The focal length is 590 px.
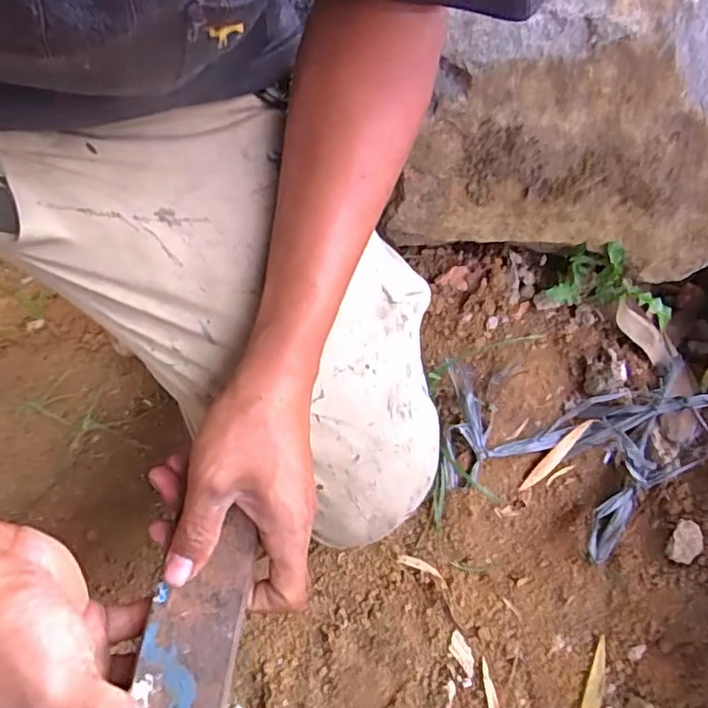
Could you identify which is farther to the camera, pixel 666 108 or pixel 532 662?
pixel 532 662

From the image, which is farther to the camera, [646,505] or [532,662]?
[646,505]

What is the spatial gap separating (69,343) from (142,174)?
0.402 meters

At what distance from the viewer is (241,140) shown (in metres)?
0.408

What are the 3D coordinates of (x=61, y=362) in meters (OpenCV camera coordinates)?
(-0.325, 0.011, 0.699)

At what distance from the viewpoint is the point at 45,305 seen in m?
0.809

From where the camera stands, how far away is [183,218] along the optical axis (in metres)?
0.382

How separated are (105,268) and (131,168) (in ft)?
0.205

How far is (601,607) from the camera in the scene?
0.455 m

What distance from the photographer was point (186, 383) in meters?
0.411

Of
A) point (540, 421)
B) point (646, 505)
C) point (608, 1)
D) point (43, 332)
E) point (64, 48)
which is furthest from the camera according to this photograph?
point (43, 332)

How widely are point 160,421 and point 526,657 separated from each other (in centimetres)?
41.0

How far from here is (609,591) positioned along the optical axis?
0.461 m

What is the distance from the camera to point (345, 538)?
1.465 feet

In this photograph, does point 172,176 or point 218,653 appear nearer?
point 218,653

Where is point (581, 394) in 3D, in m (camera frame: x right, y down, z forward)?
(0.229, 0.040, 0.568)

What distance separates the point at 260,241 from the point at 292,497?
169 mm

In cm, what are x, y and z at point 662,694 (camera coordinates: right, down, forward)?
(22.7, 25.0, 40.6)

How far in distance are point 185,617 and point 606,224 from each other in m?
0.461

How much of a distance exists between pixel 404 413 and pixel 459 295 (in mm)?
219

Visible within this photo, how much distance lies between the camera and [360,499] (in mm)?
423

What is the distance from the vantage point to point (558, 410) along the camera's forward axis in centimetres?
56.2

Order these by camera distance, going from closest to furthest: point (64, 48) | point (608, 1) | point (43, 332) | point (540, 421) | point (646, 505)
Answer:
point (64, 48), point (608, 1), point (646, 505), point (540, 421), point (43, 332)
